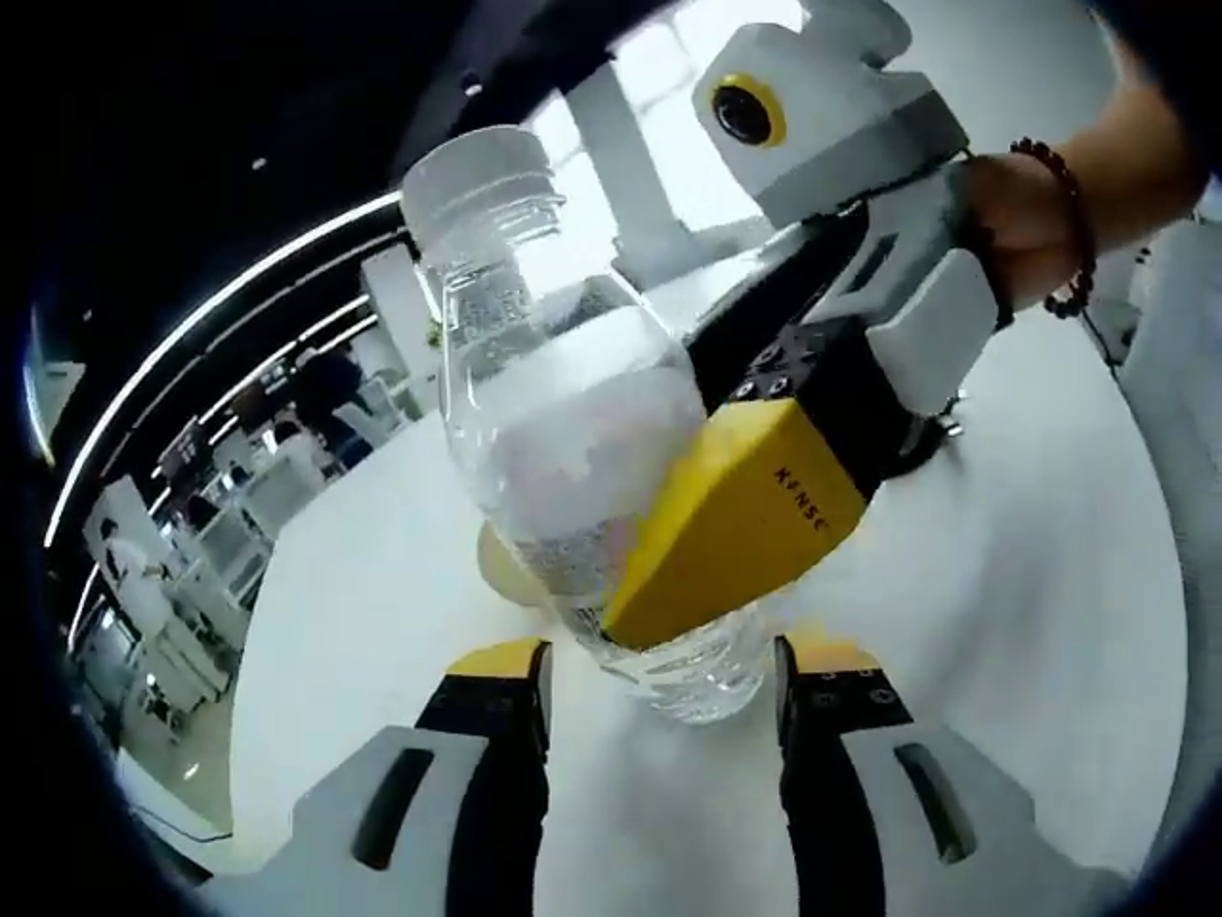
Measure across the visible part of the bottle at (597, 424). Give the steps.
True size ≈ 4.8 cm
Edge pixels: (457, 463), (700, 396)
Size in pixels = √((700 - 457)² + (463 - 396)²) = 252 px
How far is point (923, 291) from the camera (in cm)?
5.5
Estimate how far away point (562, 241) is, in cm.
6.4
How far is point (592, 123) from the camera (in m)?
2.326
